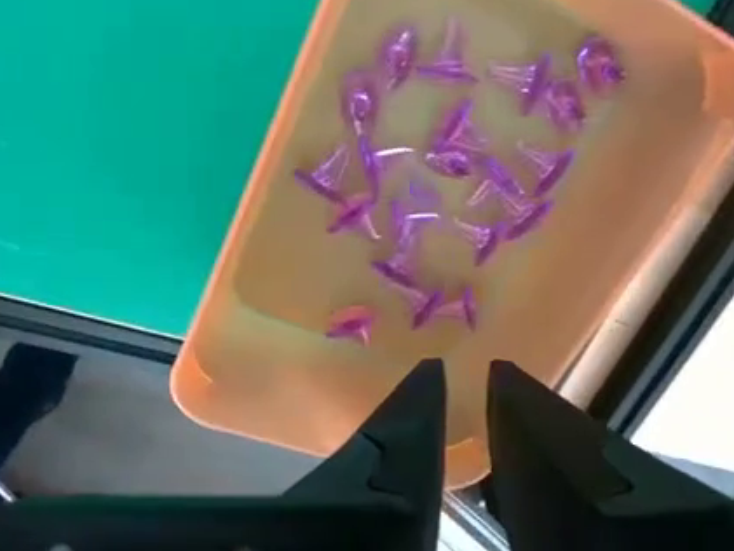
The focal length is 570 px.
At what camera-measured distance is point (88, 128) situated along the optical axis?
0.225 metres

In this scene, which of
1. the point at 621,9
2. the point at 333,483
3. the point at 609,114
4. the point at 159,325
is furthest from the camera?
the point at 159,325

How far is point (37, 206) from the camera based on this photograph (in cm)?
23.7

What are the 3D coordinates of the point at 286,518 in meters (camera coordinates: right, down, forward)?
(-0.005, 0.015, 0.035)

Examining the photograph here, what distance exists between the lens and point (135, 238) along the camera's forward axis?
0.805 feet

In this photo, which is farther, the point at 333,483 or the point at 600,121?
the point at 600,121

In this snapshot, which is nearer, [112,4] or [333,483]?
[333,483]

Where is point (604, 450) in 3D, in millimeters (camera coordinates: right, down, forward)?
(29, 21, 66)

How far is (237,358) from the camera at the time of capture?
0.793 ft

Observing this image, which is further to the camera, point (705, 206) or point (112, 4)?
point (705, 206)

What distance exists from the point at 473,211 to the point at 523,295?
0.155 ft

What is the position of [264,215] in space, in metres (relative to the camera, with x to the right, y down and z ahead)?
(-0.042, -0.025, 0.238)

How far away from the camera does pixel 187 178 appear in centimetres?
23.5

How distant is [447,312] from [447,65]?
11.0 cm

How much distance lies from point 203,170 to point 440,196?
97 millimetres

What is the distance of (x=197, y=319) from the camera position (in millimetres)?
193

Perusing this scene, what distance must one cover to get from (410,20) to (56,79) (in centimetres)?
13.2

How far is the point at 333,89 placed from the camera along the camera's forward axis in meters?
0.219

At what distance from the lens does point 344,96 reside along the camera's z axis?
0.221 meters

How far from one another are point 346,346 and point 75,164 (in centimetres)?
13.5

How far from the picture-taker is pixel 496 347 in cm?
26.7

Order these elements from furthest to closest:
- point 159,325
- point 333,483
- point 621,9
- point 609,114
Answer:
point 159,325 > point 609,114 > point 621,9 > point 333,483

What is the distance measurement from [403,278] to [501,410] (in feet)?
0.557
